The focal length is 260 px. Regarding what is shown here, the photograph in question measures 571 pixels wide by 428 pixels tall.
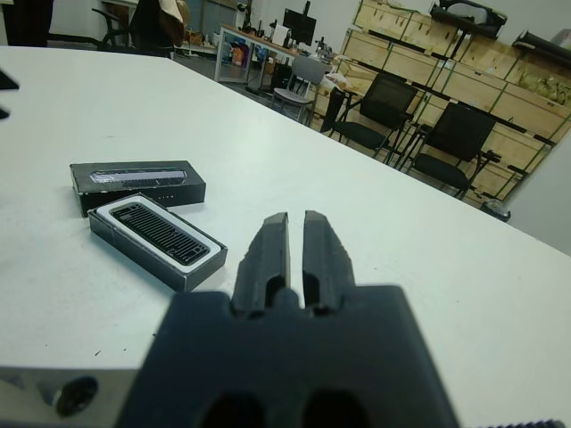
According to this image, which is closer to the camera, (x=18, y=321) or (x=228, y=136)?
(x=18, y=321)

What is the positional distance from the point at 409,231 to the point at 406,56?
9.175 ft

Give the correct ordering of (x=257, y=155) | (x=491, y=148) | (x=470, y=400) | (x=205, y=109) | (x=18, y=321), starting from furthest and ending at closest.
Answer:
(x=491, y=148)
(x=205, y=109)
(x=257, y=155)
(x=470, y=400)
(x=18, y=321)

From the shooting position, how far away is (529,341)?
288mm

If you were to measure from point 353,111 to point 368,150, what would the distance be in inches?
19.17

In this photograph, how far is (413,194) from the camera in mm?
528

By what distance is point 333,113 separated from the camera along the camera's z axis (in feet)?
7.631

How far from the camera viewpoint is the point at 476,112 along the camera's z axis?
6.785 feet

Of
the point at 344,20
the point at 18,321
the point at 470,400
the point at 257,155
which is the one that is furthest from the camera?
the point at 344,20

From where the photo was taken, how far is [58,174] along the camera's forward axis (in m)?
0.264

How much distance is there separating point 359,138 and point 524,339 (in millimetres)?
2052

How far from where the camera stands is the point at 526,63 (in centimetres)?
202.5

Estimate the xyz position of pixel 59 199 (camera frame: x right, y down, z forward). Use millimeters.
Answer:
(-215, -27, 239)

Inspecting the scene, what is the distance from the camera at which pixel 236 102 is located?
64.7 cm

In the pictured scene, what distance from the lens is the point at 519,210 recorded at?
2.132 meters

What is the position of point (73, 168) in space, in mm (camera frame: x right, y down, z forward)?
(-207, -57, 245)

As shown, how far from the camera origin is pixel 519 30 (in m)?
2.052

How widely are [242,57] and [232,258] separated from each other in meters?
4.534

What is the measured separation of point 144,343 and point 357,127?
2.386m

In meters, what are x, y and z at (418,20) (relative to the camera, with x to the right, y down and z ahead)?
(1.129, -1.890, 2.369)

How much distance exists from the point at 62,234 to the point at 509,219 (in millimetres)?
2797

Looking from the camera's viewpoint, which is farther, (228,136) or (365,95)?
(365,95)

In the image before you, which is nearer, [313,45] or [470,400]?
[470,400]
